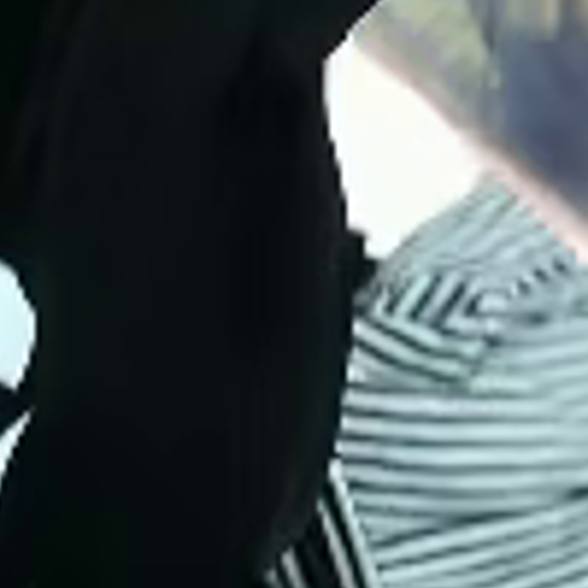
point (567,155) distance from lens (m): 0.71
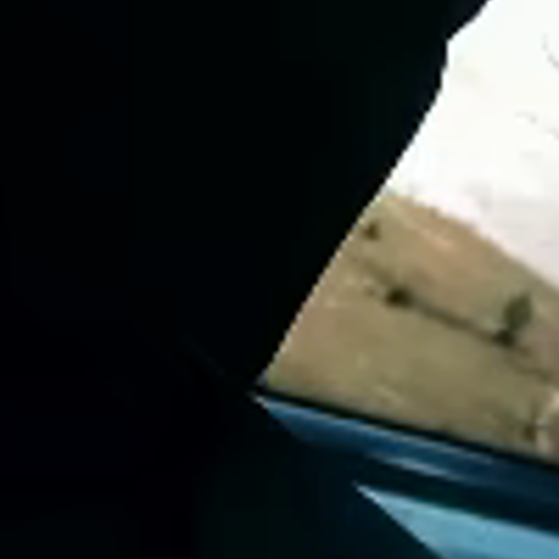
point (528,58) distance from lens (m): 0.46
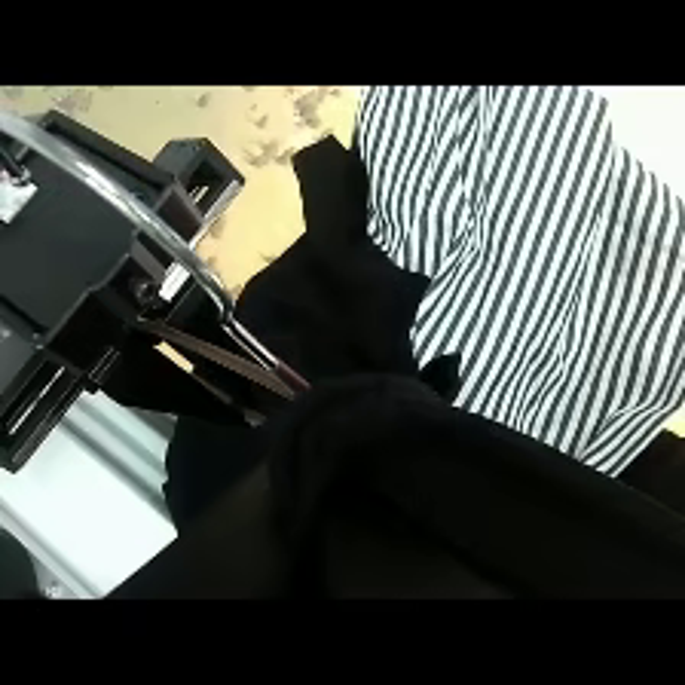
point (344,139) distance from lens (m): 0.47
